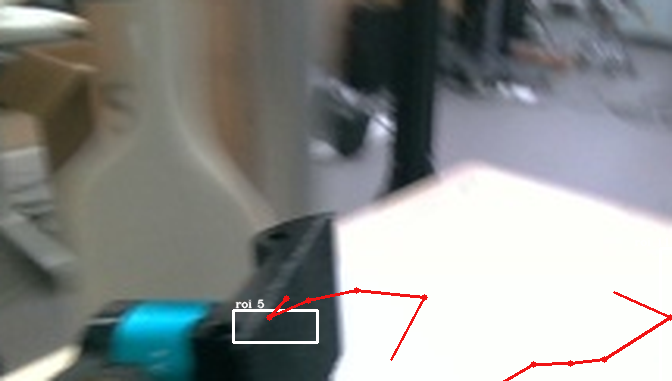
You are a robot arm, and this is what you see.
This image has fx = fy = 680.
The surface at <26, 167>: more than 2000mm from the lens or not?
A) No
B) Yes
B
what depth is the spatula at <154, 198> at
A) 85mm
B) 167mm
B
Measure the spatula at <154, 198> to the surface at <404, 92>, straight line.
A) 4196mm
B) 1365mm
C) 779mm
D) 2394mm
B
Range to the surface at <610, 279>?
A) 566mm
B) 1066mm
A
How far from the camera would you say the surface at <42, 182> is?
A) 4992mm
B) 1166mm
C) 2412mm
C
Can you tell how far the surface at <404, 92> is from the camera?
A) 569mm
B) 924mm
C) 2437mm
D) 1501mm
D
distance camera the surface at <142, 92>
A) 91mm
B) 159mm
B
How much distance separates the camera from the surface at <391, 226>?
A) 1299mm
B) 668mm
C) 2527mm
B
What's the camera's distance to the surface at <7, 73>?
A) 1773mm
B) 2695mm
A
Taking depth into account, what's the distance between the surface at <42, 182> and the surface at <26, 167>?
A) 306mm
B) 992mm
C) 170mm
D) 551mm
C
